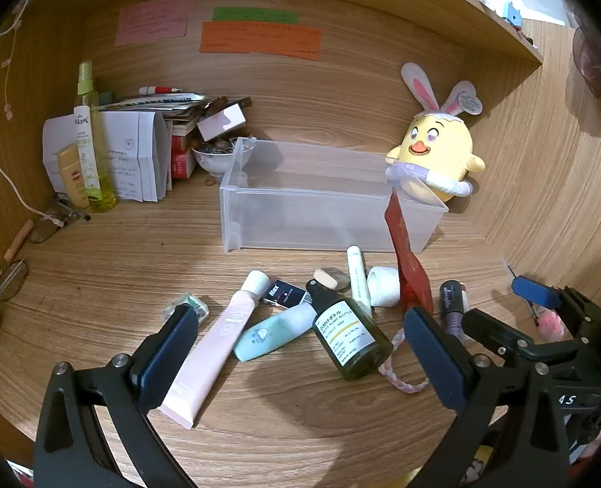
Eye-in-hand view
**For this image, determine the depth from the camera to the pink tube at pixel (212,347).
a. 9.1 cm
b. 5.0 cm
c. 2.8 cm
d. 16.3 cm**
d

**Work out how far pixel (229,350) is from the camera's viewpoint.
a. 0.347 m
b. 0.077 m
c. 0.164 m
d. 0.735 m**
c

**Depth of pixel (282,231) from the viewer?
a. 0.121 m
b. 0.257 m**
b

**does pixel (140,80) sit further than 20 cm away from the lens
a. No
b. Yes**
b

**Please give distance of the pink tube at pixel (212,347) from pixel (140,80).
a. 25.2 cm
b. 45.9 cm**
b

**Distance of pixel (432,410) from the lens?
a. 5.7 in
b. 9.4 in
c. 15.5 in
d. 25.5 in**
a

